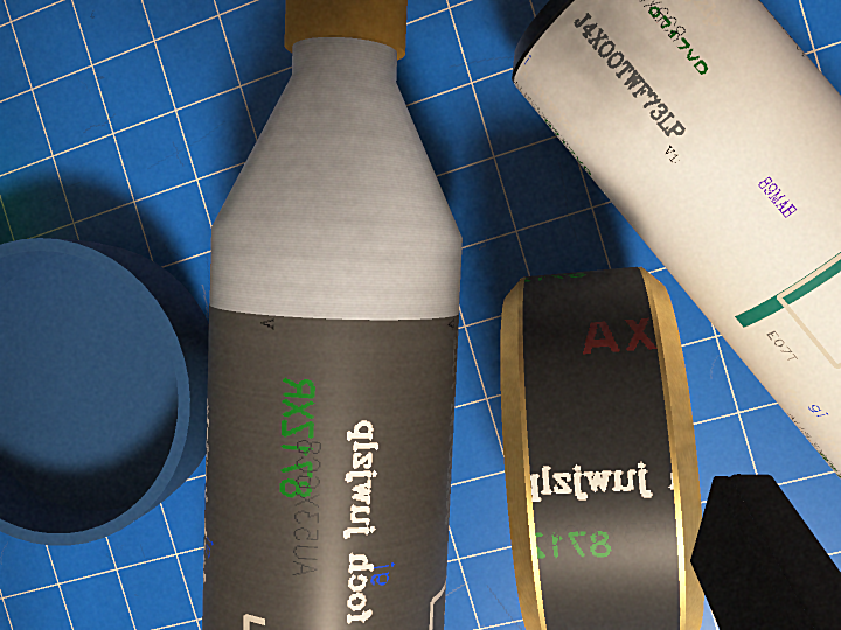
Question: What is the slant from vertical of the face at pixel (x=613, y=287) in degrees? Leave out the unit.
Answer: 24

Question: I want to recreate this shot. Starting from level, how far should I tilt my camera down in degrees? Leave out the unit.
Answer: 79

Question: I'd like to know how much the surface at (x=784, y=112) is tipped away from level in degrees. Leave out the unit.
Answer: 19

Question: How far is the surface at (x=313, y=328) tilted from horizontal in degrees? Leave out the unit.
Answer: 6

